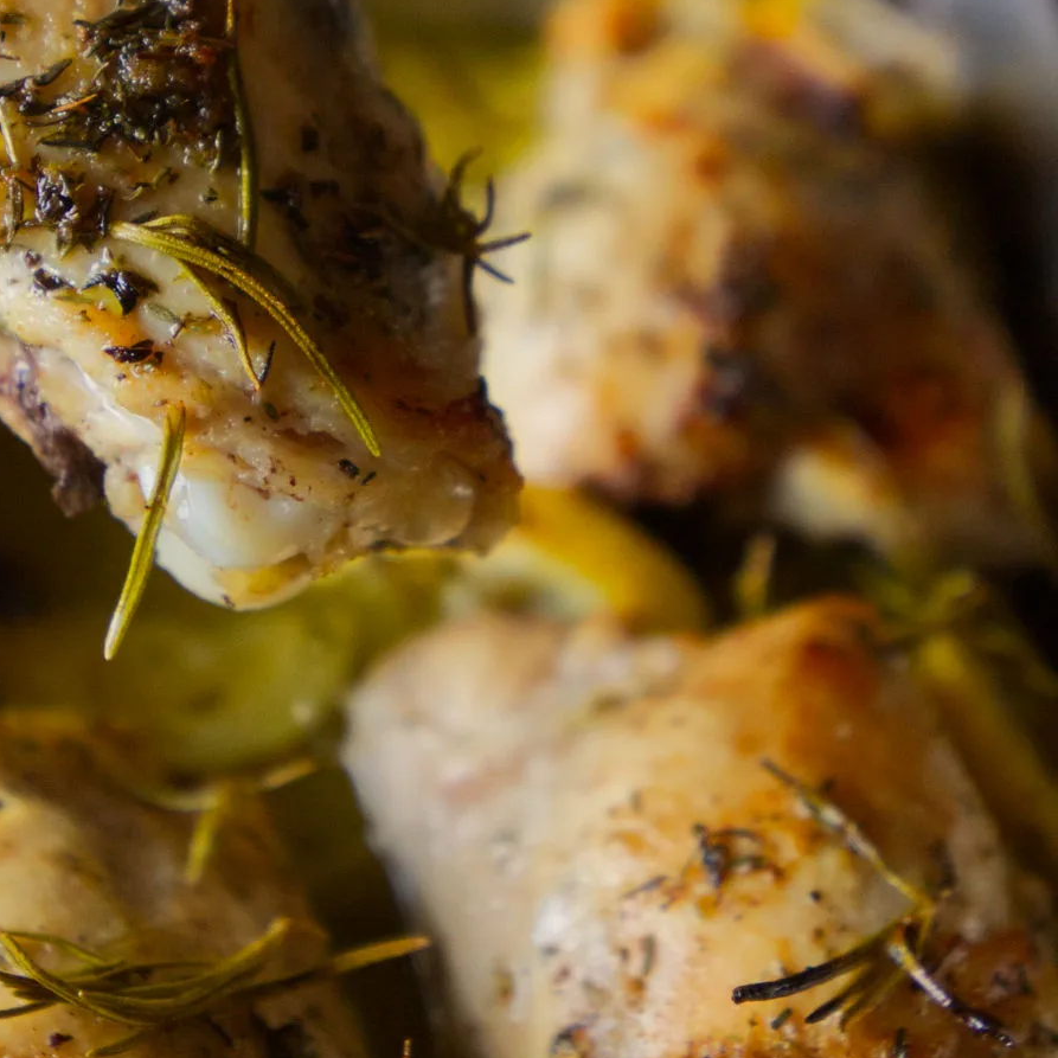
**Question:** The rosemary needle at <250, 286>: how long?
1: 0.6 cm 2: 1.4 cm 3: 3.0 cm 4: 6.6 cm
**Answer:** 3

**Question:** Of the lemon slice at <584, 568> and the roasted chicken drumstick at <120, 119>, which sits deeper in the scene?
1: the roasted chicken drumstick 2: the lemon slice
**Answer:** 2

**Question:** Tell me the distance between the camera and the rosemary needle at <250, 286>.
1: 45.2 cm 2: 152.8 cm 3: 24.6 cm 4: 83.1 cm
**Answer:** 3

